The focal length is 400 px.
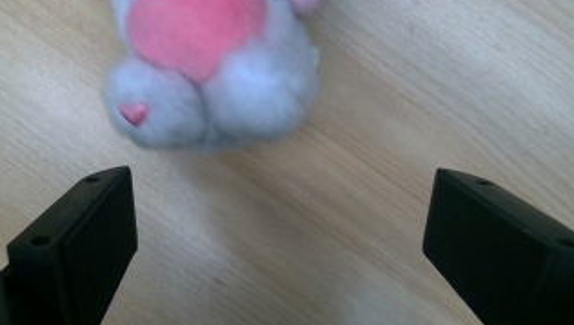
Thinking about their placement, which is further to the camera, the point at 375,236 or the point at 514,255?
the point at 375,236

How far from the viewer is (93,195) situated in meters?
0.078

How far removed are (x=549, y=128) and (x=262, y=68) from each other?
0.107 metres

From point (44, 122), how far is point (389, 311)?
14.3 cm

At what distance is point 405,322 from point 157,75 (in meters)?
0.121

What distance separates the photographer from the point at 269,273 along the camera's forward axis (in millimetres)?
143

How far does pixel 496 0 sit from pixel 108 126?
137 mm

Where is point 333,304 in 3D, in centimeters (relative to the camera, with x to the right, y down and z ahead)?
(1.7, 5.2, 14.4)

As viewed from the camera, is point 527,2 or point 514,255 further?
point 527,2

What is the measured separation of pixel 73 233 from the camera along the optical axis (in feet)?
0.214

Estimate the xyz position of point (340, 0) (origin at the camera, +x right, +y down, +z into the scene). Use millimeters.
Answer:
(17, -53, 134)

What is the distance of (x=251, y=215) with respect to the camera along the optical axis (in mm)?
141

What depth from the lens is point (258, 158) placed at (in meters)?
0.139

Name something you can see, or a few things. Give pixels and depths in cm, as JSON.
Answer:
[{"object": "toy", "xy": [215, 59], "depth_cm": 8.6}]

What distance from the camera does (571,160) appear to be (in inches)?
5.51

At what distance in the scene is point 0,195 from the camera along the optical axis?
0.139 meters

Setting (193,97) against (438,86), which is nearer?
(193,97)

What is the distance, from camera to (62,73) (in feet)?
0.443
